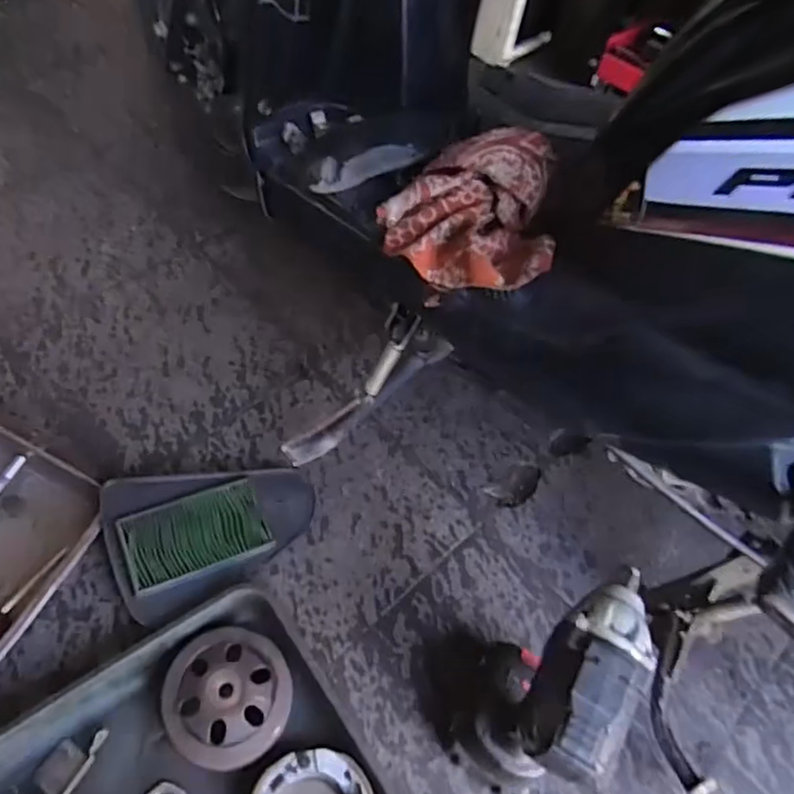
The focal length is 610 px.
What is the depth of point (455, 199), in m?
0.45
